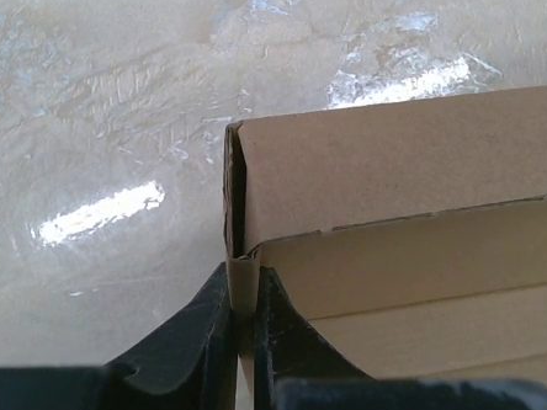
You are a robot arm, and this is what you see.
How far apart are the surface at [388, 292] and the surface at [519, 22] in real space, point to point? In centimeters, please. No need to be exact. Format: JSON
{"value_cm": 15}
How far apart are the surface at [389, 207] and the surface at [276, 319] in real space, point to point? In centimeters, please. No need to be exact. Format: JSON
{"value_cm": 3}
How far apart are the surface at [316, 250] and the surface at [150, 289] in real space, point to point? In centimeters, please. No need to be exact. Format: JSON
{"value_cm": 10}
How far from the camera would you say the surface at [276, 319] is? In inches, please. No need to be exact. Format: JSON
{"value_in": 4}
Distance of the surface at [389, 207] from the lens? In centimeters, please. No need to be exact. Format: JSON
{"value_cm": 9}
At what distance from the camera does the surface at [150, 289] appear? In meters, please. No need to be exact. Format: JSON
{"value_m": 0.23}
